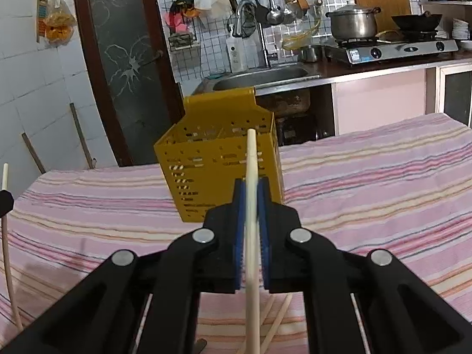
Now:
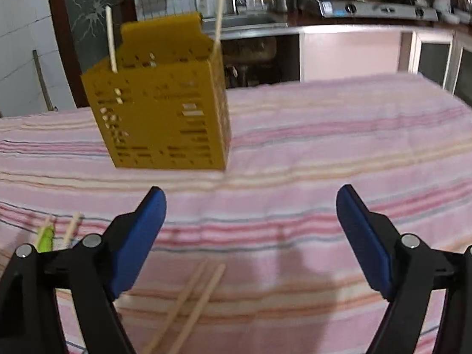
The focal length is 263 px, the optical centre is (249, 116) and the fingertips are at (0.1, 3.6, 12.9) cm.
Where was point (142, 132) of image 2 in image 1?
[209, 192]
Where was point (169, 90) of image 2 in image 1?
[236, 158]
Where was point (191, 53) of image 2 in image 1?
[248, 123]
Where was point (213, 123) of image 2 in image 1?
[274, 183]
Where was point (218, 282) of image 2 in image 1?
[288, 309]
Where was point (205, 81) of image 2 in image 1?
[267, 149]
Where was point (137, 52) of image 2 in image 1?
[200, 122]
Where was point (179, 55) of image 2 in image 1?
[239, 126]
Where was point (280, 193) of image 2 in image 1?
[331, 235]
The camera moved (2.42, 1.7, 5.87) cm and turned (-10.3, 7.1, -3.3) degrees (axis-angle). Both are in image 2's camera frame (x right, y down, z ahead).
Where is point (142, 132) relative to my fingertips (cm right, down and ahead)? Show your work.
Same point in image 1: (209, 192)
Lens distortion: too large to triangulate
Estimated depth ~ 27.9 cm
Right of the camera ~ -12.2 cm
Down from the camera ~ 1.9 cm
Offset = (right, down, depth) - fingertips = (-12.2, 1.9, 27.9) - (0.1, 3.6, 12.9) = (-12.3, -1.7, 15.0) cm
Between the fingers? no
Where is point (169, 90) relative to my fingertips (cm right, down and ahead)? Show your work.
Same point in image 1: (236, 158)
Lens distortion: too large to triangulate
Estimated depth ~ 25.2 cm
Right of the camera ~ -8.0 cm
Down from the camera ~ -2.6 cm
Offset = (right, down, depth) - fingertips = (-8.0, -2.6, 25.2) - (0.1, 3.6, 12.9) = (-8.1, -6.2, 12.3) cm
Between the fingers? no
